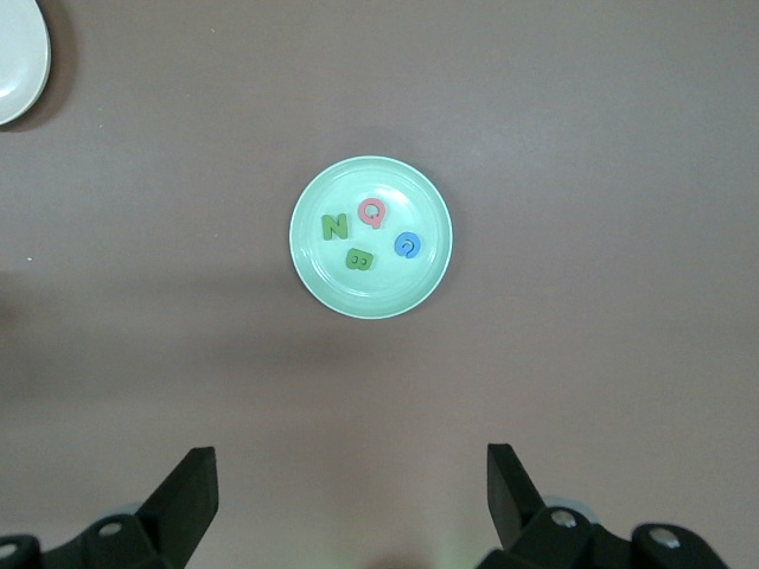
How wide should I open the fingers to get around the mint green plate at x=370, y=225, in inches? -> Close to 8 in.
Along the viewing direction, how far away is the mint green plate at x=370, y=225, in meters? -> Looks like 0.58 m.
